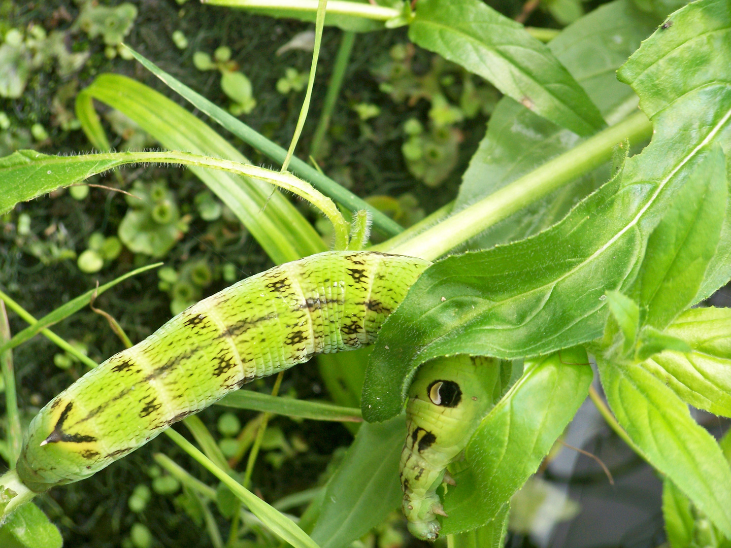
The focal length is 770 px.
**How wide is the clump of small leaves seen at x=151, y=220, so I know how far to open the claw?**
0.5 in

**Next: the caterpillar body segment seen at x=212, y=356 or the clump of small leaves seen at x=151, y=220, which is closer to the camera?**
the caterpillar body segment

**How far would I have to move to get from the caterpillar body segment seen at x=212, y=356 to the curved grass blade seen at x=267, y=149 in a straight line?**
1.1 in

